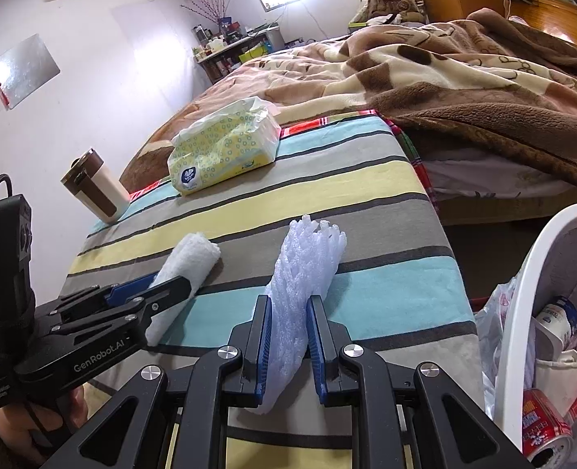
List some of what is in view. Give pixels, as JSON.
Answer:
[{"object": "pale lilac foam net sleeve", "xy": [307, 265]}, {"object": "white trash bin", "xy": [536, 281]}]

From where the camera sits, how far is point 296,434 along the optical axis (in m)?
0.098

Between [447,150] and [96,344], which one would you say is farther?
[447,150]

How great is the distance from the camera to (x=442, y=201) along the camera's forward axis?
33.9 cm

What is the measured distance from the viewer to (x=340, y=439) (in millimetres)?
89

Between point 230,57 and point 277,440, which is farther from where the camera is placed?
point 230,57

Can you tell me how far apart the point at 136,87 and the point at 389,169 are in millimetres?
1798

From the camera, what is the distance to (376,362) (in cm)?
6.8

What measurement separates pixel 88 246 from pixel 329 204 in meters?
0.461

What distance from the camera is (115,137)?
115.1 cm

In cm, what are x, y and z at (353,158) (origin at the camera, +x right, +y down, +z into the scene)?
(6.1, -7.1, 22.2)

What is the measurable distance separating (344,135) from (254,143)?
3.85 inches

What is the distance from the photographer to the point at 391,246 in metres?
0.150

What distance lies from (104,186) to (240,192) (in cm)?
25.8

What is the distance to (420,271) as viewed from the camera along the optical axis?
0.131 meters

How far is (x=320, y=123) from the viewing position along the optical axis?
0.967 ft

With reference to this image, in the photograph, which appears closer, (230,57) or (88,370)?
(88,370)

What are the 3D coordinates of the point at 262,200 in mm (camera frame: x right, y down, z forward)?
(-23, -31, 230)
